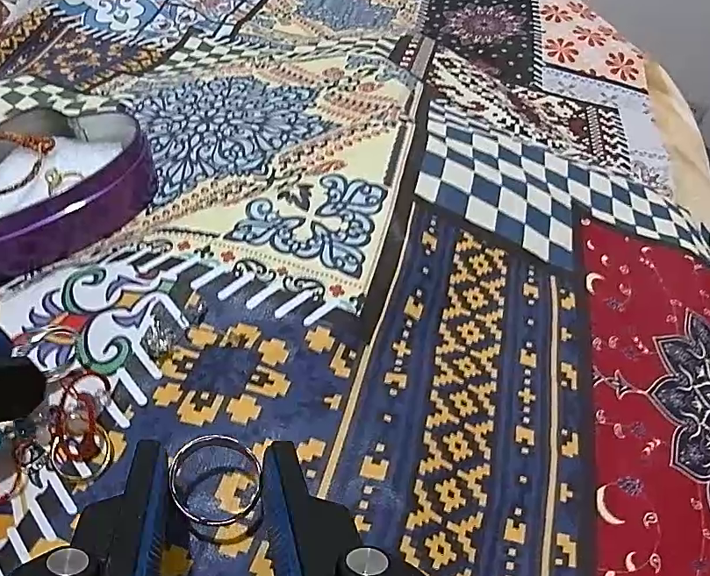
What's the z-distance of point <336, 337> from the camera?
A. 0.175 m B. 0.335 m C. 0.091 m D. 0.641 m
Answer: A. 0.175 m
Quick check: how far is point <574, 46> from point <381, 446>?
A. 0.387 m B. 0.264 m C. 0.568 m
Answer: C. 0.568 m
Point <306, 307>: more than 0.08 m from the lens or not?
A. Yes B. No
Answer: A. Yes
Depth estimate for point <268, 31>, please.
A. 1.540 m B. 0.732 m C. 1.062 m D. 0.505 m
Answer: D. 0.505 m
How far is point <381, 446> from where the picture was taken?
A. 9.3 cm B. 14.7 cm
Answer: B. 14.7 cm
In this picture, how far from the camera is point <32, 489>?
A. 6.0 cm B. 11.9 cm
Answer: B. 11.9 cm
